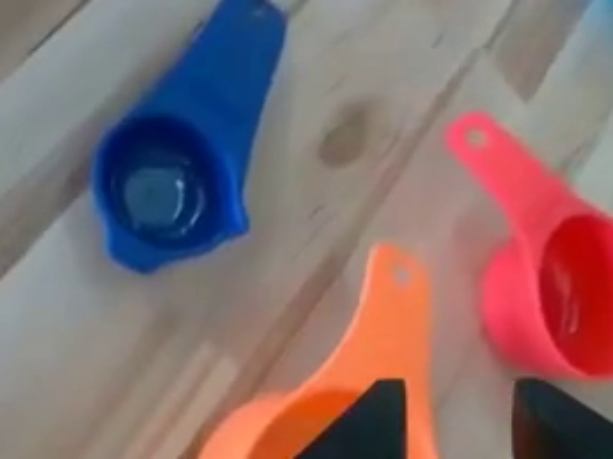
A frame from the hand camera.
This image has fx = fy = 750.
the handle @ <528, 190> len:
0.067 m
depth reading for the handle @ <528, 190>:
0.337 m
